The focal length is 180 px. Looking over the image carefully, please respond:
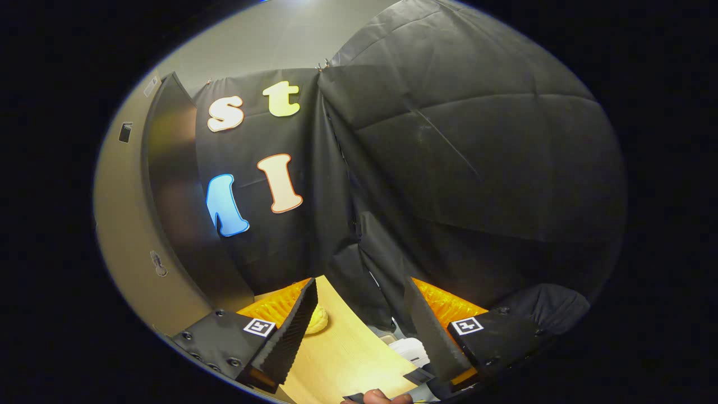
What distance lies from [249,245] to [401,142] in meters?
0.816

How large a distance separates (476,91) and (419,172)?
11.82 inches

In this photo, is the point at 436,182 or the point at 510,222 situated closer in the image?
the point at 510,222

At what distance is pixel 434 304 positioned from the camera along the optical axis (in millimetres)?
93

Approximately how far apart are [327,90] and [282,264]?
3.680ft

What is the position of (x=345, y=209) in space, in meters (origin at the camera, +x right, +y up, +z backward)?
(-0.079, -0.020, -0.981)

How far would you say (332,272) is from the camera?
3.310 feet

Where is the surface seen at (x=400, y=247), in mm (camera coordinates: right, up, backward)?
(198, -225, -818)

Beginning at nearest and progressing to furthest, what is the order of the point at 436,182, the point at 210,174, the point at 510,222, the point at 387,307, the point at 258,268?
the point at 510,222 < the point at 436,182 < the point at 210,174 < the point at 258,268 < the point at 387,307

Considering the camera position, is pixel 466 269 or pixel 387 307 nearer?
pixel 466 269

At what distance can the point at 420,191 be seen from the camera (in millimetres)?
500

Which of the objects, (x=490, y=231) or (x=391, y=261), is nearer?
(x=490, y=231)

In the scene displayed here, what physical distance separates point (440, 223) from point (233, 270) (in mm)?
687

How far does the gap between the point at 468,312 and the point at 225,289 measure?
53.5 cm

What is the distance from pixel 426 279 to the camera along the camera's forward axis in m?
0.697

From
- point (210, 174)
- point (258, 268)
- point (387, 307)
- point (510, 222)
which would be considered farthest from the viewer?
point (387, 307)

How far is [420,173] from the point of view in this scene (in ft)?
1.539

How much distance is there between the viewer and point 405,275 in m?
0.794

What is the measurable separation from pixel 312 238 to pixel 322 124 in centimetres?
74.0

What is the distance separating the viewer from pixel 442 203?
0.443m

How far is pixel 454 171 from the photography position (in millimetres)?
369

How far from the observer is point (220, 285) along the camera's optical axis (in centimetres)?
31.9

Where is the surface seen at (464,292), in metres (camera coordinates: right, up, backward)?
(0.384, -0.355, -0.497)
